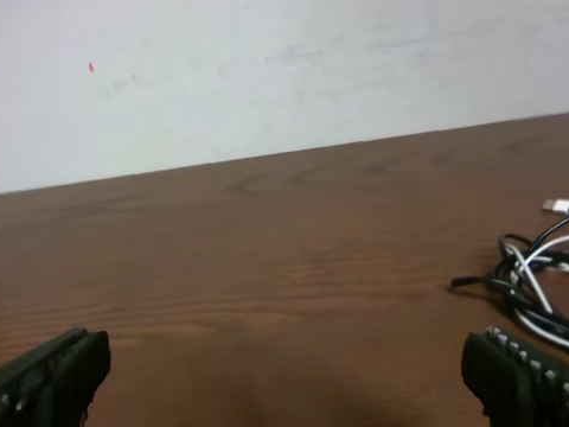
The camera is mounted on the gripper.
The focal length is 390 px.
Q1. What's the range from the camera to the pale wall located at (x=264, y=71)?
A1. 55.6 centimetres

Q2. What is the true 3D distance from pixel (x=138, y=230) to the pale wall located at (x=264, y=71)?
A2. 28.4 centimetres

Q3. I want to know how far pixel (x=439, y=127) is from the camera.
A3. 62.0 centimetres

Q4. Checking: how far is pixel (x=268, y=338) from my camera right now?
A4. 30.5 centimetres

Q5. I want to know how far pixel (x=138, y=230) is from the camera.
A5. 46.8 centimetres

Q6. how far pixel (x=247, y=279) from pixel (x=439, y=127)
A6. 43.2 centimetres

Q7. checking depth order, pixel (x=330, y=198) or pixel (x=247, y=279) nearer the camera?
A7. Pixel (x=247, y=279)

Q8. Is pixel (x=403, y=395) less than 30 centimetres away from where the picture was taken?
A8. Yes

